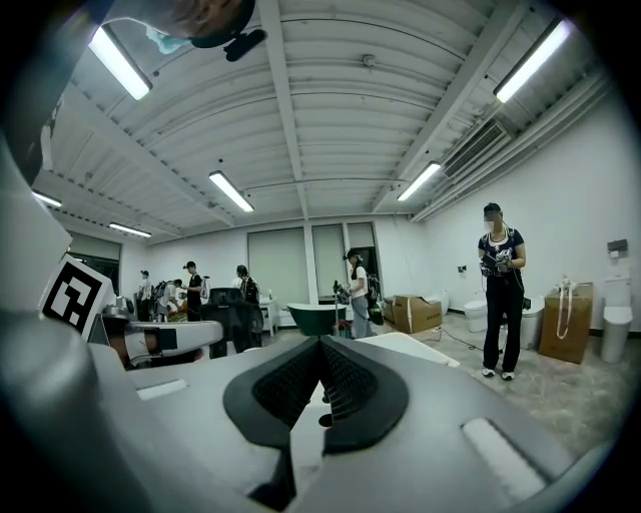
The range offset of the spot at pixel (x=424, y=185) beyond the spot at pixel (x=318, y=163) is 0.59 m.
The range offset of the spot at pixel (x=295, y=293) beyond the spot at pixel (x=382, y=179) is 1.43 m.
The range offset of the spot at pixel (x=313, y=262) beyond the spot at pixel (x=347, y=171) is 1.35 m.
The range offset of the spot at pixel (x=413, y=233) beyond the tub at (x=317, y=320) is 0.97 m.
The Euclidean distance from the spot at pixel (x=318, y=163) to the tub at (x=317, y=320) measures 2.69 m.
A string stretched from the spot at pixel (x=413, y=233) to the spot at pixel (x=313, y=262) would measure 2.76 m.
